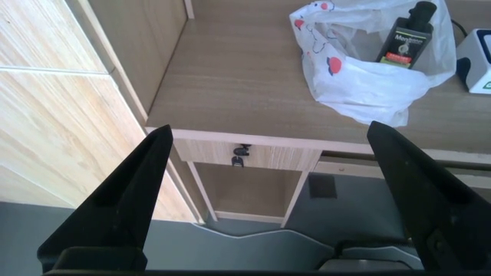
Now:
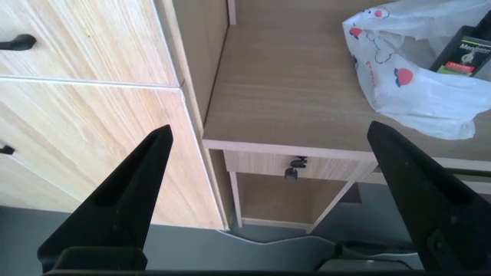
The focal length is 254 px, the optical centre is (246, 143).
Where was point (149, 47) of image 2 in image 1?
[68, 33]
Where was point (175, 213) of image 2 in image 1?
hidden
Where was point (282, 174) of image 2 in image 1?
[230, 163]
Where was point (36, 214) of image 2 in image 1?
[15, 208]
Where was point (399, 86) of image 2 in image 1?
[331, 74]
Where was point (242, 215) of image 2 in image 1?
[215, 208]
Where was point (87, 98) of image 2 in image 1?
[26, 85]
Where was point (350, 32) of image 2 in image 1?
[295, 24]
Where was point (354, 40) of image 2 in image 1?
[298, 31]
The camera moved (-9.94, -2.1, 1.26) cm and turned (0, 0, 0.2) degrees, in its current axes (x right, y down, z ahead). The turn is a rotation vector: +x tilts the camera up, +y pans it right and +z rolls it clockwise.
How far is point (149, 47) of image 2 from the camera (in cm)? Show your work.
In image 1: (68, 33)
Lens distortion: small
Corrected for the turn = (68, 33) rotated by (0, 0, -0.2) degrees = (68, 34)
Disparity in x = 68 - 149 = -81 px
Pixels from centre = 68 - 246 = -178 px
Depth = (focal length * move right - pixels from centre * move ahead) / disparity = (254 * (-9.94) - (-178) * 1.26) / (-81) = (-2524.76 - (-224.28)) / (-81) = -2300.48 / (-81) = 28.4 cm
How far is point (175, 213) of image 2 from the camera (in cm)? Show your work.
In image 1: hidden, so can't triangulate
Depth by eye ~ 81.6 cm
